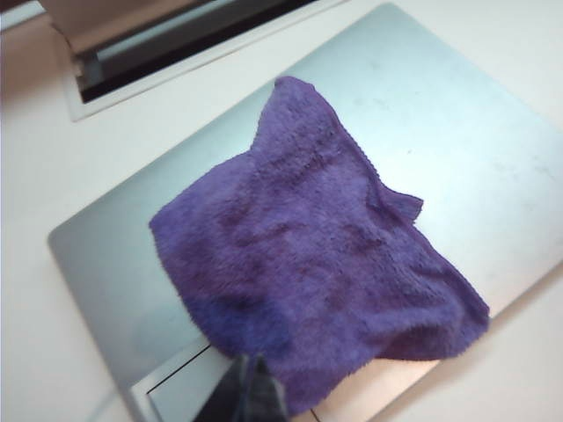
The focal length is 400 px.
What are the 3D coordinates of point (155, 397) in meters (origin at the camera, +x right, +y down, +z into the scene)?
(-0.081, 0.112, 0.242)

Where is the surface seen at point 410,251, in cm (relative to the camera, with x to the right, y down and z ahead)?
(6.5, 2.1, 21.4)

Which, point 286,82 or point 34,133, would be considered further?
point 34,133

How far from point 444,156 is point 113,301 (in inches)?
9.57

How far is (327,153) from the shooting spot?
0.725 feet

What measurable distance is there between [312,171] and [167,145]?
166 millimetres

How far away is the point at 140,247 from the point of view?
28.0 centimetres

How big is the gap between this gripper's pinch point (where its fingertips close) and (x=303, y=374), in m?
0.12

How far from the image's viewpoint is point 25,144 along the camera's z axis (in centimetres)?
36.1

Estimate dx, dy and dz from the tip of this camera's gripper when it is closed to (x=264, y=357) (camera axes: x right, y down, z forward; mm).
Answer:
(-3, 36, 108)

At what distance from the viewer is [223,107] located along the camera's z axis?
34.1cm

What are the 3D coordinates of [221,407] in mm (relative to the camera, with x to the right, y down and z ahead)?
(-13, 38, 78)

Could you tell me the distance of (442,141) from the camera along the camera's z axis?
0.908 ft

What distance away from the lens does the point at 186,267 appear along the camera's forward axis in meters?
0.22

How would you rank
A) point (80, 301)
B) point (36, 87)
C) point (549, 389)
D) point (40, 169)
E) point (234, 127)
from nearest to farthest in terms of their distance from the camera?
point (549, 389)
point (80, 301)
point (234, 127)
point (40, 169)
point (36, 87)

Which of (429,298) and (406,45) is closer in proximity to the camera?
(429,298)

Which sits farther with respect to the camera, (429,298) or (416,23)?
(416,23)

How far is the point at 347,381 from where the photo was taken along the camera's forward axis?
0.23 m

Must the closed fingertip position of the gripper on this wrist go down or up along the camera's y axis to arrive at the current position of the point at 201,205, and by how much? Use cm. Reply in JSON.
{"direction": "up", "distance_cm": 4.2}

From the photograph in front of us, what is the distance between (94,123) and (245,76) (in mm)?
141

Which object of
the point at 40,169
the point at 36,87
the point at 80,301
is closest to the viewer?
the point at 80,301

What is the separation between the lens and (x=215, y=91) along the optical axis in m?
0.35

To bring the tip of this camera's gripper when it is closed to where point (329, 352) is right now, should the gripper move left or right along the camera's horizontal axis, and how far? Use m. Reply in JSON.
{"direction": "right", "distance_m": 0.030}

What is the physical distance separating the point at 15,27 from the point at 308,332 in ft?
1.51

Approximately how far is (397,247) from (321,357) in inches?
2.72

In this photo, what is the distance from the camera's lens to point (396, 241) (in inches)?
8.39

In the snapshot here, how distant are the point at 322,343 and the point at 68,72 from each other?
0.36m
